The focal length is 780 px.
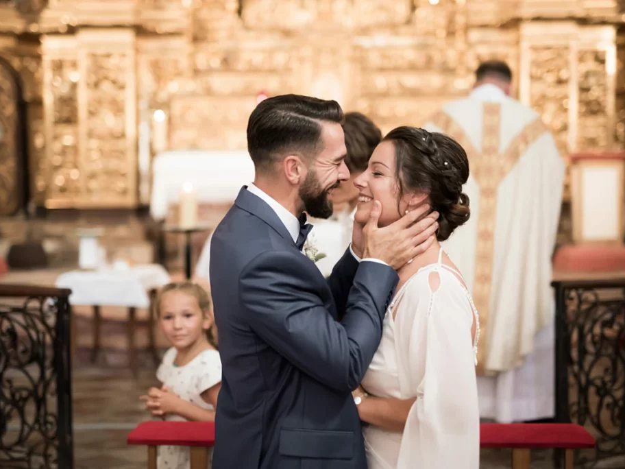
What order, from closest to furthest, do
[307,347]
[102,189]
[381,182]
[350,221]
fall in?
[307,347] < [381,182] < [350,221] < [102,189]

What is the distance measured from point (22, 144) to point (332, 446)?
34.0 feet

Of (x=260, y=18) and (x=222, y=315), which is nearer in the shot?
(x=222, y=315)

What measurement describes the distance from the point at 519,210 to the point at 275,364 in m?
2.94

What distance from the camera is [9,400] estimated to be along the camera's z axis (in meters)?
4.19

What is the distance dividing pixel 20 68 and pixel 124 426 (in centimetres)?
780

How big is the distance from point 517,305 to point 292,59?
677 centimetres

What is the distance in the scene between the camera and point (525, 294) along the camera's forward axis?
15.2 feet

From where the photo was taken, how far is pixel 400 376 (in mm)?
2161

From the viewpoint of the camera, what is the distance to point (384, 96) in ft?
34.9

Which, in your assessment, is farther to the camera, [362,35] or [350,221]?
[362,35]

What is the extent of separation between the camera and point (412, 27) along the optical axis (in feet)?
35.9

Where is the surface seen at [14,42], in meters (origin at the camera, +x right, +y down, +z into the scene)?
(-4.25, -2.74, 11.20)

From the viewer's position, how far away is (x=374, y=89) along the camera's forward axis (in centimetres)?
1067

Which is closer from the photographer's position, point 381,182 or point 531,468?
point 381,182

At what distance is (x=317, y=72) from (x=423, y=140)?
8.50 metres

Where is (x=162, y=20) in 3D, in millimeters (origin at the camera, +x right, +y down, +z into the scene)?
(-2072, -2964, 10864)

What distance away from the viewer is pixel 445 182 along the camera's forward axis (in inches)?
88.8

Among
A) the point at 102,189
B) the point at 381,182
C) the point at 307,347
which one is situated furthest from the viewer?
the point at 102,189

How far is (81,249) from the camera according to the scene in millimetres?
7052

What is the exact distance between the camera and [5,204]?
11.2 m

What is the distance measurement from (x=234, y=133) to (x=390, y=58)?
7.91ft

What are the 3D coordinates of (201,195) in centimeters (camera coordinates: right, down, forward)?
(-127, -45, 903)
